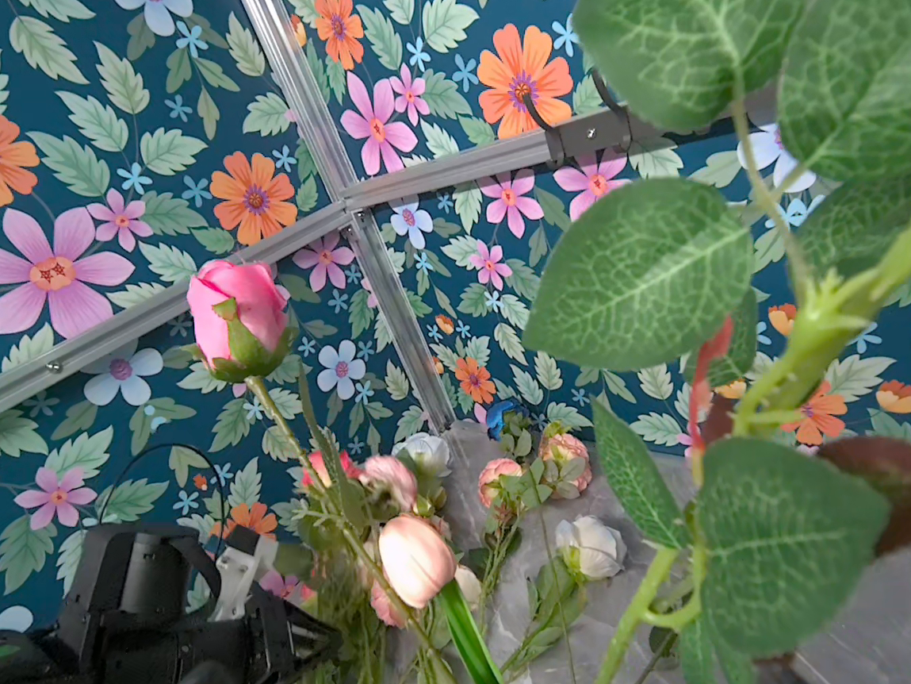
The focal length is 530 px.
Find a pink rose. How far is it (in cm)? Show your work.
Pixel: (238, 304)
Opposite edges: (229, 262), (252, 374)
Size in the image = √((252 − 229)² + (374 − 262)²) = 114 px
True size ≈ 5.6 cm
Distance from the camera = focal length × true size ÷ size in the image = 530 × 5.6 ÷ 114 = 26.0 cm
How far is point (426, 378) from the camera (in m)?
0.953
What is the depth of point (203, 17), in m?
0.678
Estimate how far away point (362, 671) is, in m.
0.563
